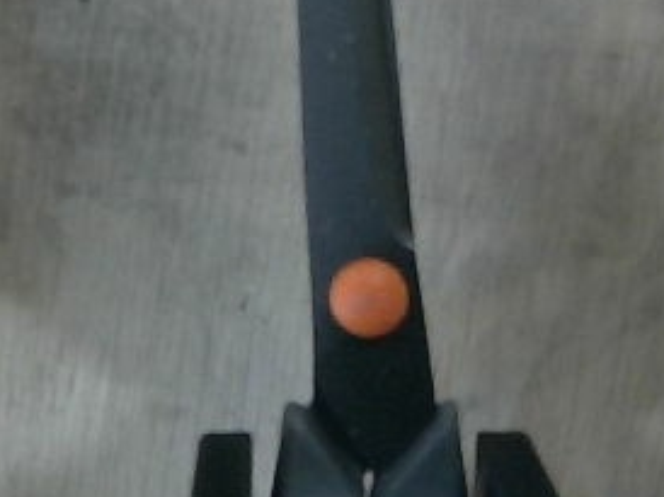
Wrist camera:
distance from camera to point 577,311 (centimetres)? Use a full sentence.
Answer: In this image, the depth of point 577,311 is roughly 18.1cm.
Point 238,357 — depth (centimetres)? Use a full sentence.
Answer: Seen from the camera, point 238,357 lies at a depth of 18.0cm.
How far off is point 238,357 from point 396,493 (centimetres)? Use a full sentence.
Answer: Point 396,493 and point 238,357 sit about 4.5cm from each other.
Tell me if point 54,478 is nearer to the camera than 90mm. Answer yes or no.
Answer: No.
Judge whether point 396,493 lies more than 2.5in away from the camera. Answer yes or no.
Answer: Yes.
